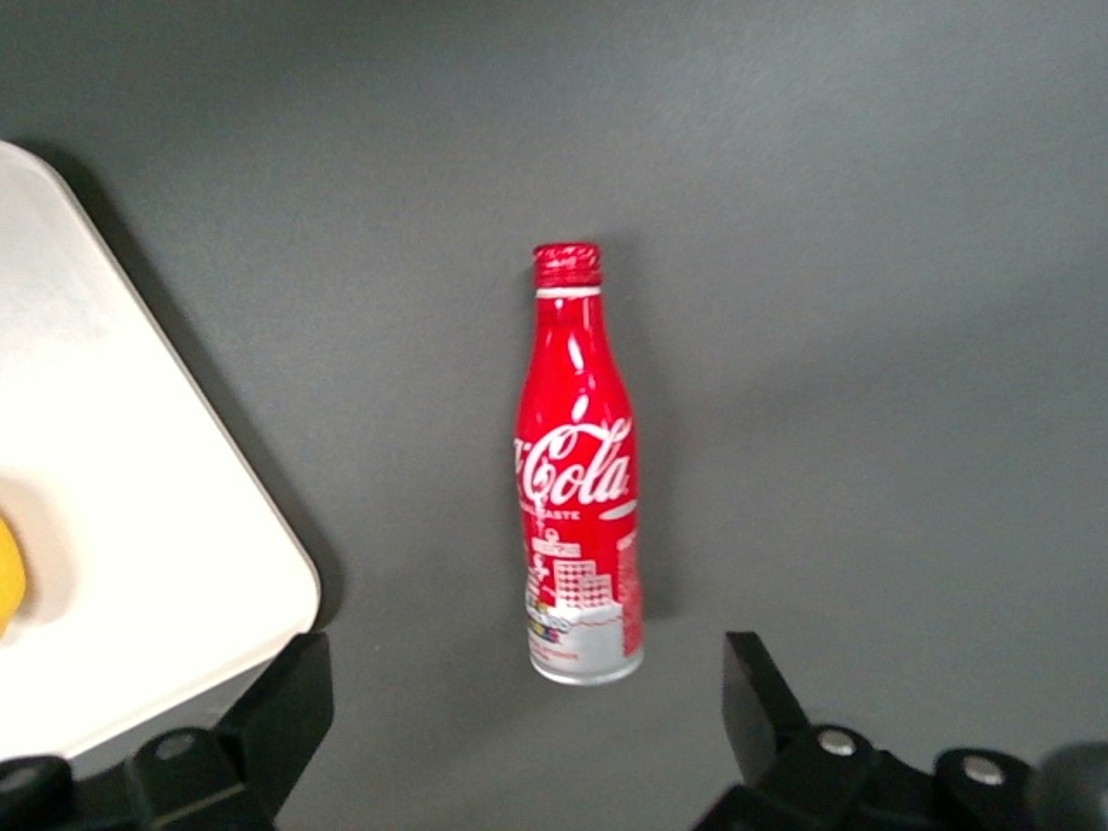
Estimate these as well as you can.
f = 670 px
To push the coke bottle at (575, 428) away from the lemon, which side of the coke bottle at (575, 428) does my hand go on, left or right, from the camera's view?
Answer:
Left.
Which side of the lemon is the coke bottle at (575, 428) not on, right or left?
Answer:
Left.
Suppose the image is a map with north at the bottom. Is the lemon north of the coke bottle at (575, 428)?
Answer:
Yes.
